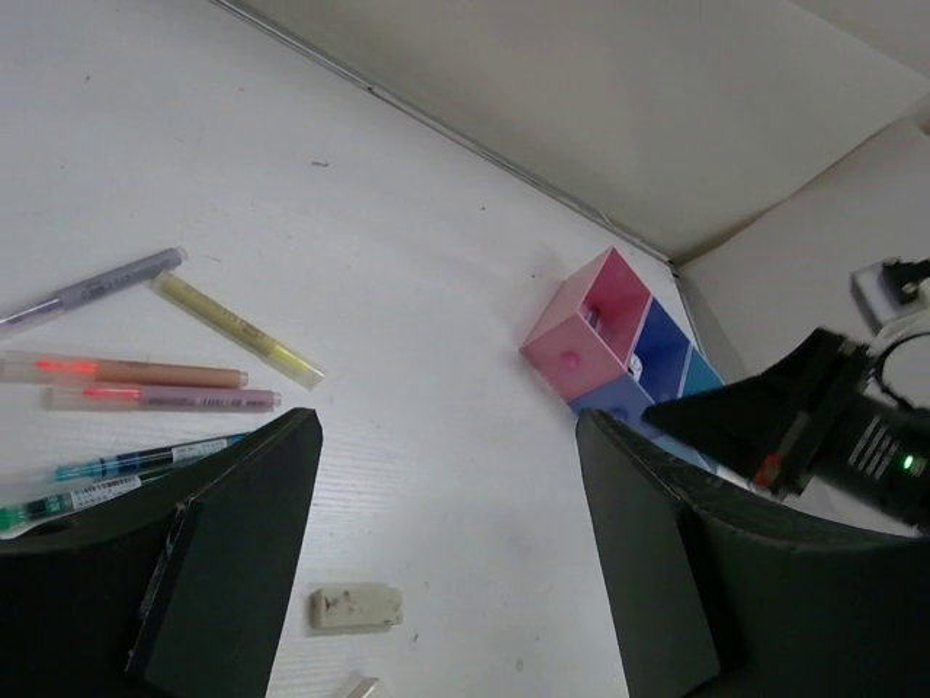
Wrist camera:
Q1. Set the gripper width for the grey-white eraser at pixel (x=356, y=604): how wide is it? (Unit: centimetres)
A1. 2.3 cm

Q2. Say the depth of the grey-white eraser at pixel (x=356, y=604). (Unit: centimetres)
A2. 32.8 cm

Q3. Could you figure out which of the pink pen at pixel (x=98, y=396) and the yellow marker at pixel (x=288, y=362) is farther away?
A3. the yellow marker

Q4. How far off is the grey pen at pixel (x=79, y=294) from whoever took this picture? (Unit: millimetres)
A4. 306 mm

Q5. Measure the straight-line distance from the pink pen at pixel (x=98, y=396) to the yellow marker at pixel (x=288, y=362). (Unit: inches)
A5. 4.4 in

